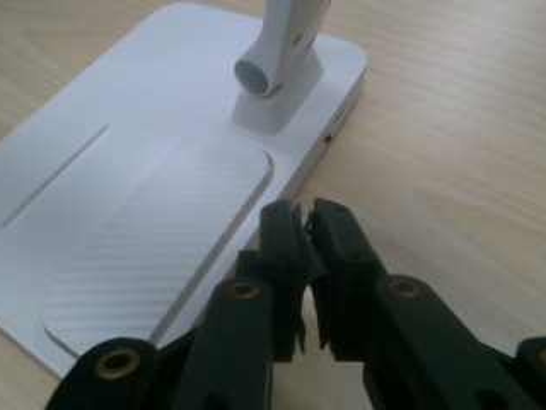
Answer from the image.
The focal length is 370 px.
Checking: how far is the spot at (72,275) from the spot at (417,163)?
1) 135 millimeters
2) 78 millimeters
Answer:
1) 135 millimeters
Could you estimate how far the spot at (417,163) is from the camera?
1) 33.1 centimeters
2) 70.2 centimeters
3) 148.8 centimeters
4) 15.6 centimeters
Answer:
4) 15.6 centimeters
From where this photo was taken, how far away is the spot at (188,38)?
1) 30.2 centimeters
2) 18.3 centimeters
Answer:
2) 18.3 centimeters
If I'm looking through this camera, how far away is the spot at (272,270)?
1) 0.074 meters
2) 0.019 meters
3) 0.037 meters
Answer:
1) 0.074 meters
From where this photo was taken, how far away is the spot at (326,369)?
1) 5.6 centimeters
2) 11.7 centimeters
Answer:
2) 11.7 centimeters
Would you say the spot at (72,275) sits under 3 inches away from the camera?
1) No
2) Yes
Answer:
1) No
